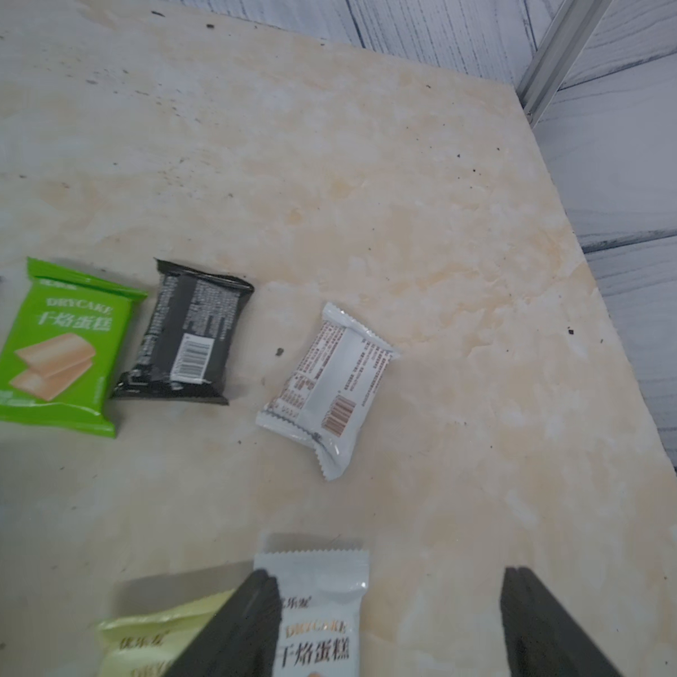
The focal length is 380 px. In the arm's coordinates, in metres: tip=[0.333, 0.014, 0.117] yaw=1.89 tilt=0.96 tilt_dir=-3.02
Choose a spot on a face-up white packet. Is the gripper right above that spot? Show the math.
Face-up white packet: pixel (329, 609)
Going straight down, the gripper lands at: (335, 565)
Gap right in the image ≈ -0.002 m
Gap up in the image ≈ -0.016 m
Image right, in the arm's axes = (cos(yaw), sin(yaw)) = (cos(1.89), sin(1.89)) = (-0.314, 0.949)
Image up, in the arm's axes = (-sin(yaw), cos(yaw)) = (-0.949, -0.314)
Move = gap right × image right + gap up × image up = -0.002 × (-0.314, 0.949) + (-0.016) × (-0.949, -0.314) = (0.016, 0.003) m
New position = tip + move = (0.333, 0.014) + (0.016, 0.003) = (0.349, 0.017) m
Length of the move = √(0.016² + 0.003²) = 0.016 m
Lined up (within 0.02 m)? 0.016 < 0.02, so yes
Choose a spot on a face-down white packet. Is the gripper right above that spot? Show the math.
Face-down white packet: pixel (329, 388)
Going straight down, the gripper lands at: (335, 565)
Gap right in the image ≈ -0.011 m
Gap up in the image ≈ 0.082 m
Image right, in the arm's axes = (cos(yaw), sin(yaw)) = (cos(1.89), sin(1.89)) = (-0.314, 0.949)
Image up, in the arm's axes = (-sin(yaw), cos(yaw)) = (-0.949, -0.314)
Move = gap right × image right + gap up × image up = -0.011 × (-0.314, 0.949) + 0.082 × (-0.949, -0.314) = (-0.074, -0.036) m
New position = tip + move = (0.333, 0.014) + (-0.074, -0.036) = (0.259, -0.022) m
Length of the move = √((-0.074)² + (-0.036)²) = 0.082 m
Lined up (within 0.02 m)? 0.082 ≥ 0.02, so no
